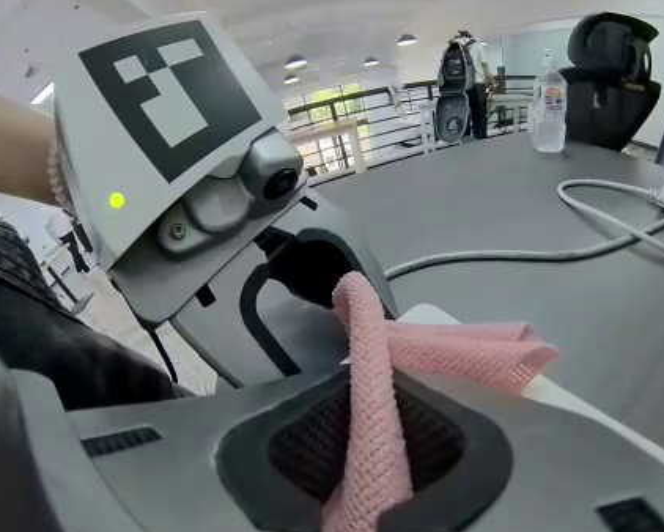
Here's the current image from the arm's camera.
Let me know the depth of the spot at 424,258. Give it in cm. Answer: 20.8 centimetres
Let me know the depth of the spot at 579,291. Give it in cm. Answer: 12.4 centimetres
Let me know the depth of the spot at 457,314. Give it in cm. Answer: 15.8 centimetres
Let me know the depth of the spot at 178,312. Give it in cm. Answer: 8.6 centimetres
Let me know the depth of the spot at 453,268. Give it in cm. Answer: 19.4 centimetres
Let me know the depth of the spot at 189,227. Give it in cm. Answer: 8.7 centimetres
